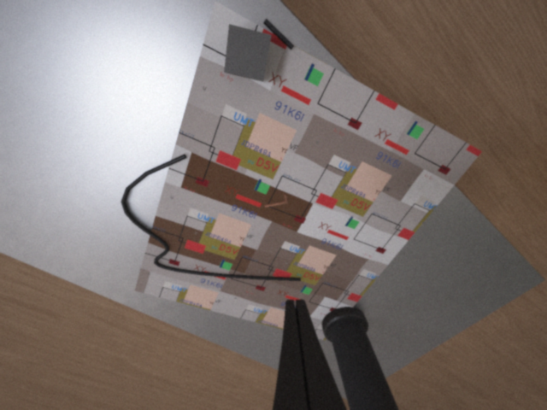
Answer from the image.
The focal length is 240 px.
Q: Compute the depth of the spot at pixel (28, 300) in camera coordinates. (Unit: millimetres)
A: 1258
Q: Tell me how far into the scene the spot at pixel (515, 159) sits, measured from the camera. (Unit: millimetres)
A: 1034
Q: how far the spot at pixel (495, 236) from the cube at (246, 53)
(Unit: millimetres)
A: 487
